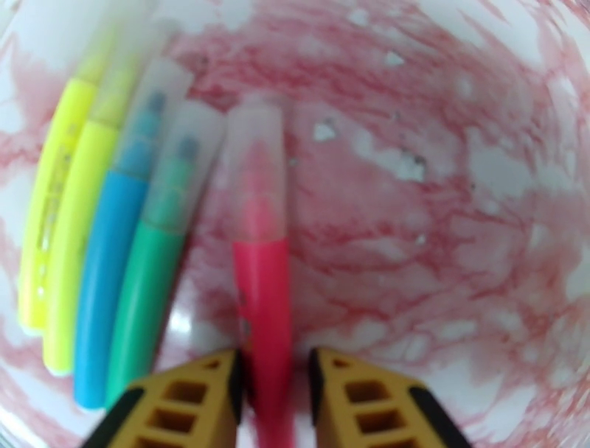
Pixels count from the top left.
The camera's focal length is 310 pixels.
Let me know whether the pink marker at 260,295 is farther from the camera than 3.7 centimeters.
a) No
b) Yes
b
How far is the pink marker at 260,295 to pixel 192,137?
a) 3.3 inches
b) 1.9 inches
b
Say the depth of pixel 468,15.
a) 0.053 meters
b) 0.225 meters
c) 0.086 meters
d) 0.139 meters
c
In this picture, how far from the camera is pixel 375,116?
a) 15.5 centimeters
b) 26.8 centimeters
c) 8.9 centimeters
c
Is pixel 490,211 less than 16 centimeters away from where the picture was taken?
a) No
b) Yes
b
